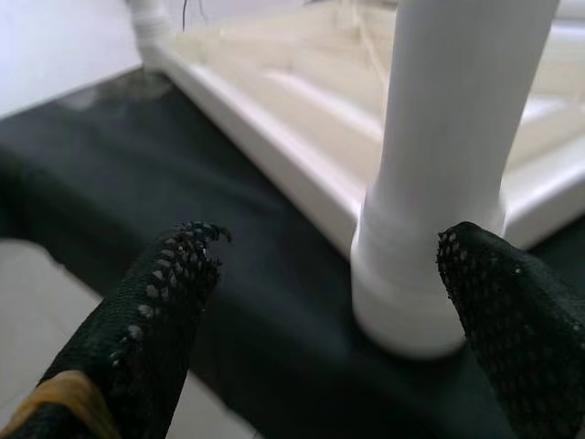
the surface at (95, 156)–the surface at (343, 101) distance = 21.2 centimeters
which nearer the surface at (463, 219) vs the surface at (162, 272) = the surface at (162, 272)
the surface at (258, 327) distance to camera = 17.3 centimeters
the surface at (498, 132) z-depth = 8.8 centimeters
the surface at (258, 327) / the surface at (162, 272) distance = 11.0 centimeters
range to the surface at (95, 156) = 30.6 centimeters
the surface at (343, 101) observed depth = 31.6 centimeters
